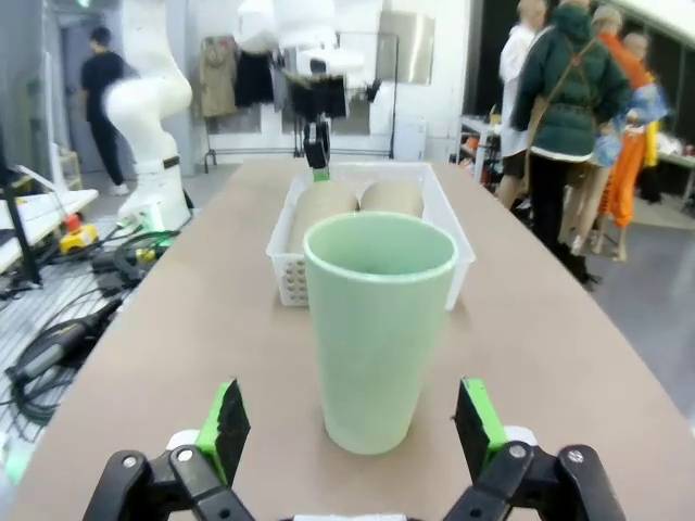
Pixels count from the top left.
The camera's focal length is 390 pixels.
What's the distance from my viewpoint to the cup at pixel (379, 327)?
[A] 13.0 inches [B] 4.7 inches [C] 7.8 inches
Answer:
C
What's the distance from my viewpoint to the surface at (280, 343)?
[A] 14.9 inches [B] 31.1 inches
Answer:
A
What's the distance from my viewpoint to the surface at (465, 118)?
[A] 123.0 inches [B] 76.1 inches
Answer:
A
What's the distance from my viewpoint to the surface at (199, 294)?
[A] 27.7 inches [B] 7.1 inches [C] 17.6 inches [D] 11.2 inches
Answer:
C
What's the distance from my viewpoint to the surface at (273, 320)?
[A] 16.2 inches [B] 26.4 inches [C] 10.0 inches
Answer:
A
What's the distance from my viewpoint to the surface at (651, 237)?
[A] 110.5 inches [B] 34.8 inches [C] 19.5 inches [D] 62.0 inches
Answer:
A
